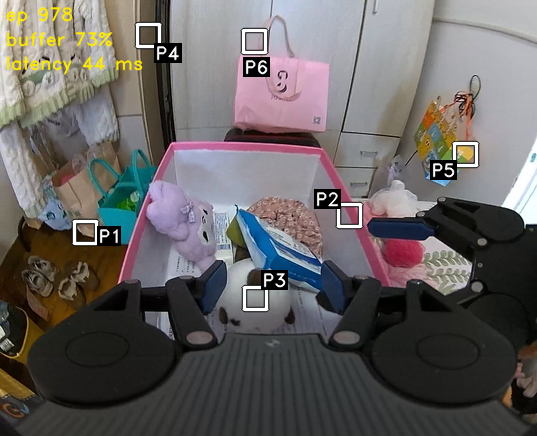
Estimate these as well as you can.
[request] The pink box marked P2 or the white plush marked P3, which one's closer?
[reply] The white plush.
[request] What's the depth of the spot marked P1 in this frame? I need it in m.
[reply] ~0.850 m.
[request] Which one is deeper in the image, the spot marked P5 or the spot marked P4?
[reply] The spot marked P4.
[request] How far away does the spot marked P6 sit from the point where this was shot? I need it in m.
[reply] ~0.739 m.
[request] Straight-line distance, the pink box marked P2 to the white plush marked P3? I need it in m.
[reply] ~0.126 m.
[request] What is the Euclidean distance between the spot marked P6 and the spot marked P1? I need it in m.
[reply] ~1.019 m.
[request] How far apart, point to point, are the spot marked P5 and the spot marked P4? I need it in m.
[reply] ~1.296 m.
